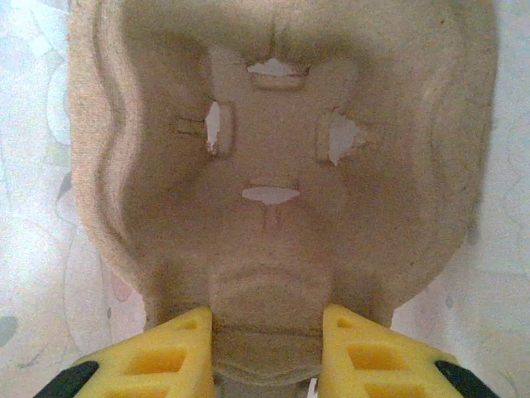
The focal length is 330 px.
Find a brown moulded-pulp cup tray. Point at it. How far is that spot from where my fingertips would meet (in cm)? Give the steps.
Where the fingertips would meet: pixel (267, 325), depth ≈ 9.3 cm
Brown moulded-pulp cup tray: pixel (273, 166), depth ≈ 11.6 cm
Forward = object depth − fingertip depth = 11.6 − 9.3 = 2.3 cm
Right of the fingertips ≈ 0.2 cm
Down from the fingertips ≈ -4.8 cm
Straight-line distance = √(forward² + right² + down²) = √(2.3² + 0.2² + (-4.8)²) = 5.3 cm
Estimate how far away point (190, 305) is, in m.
0.094
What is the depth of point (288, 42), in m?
0.092
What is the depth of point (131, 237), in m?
0.088
